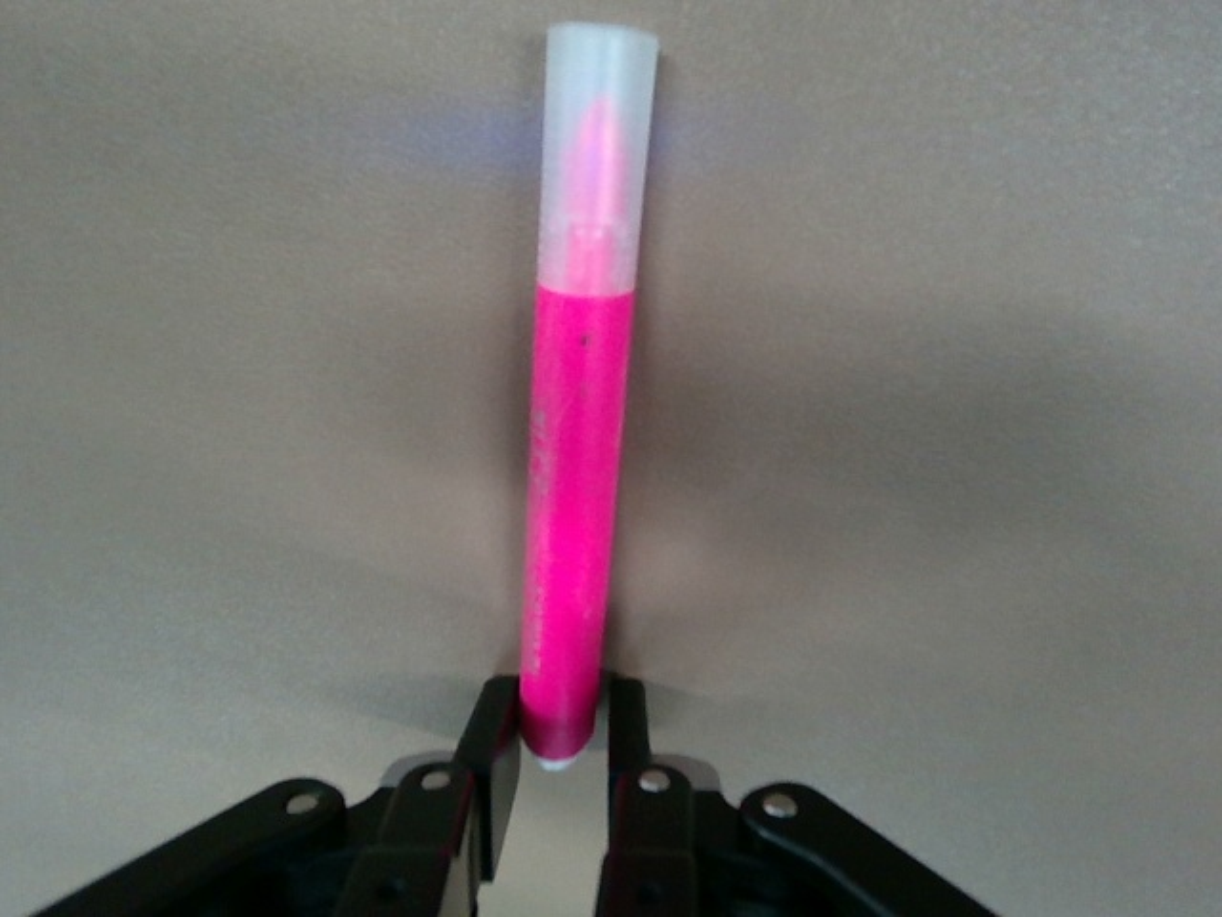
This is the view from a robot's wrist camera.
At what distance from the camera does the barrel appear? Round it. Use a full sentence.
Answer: From the viewpoint of this photo, the barrel is 12 cm away.
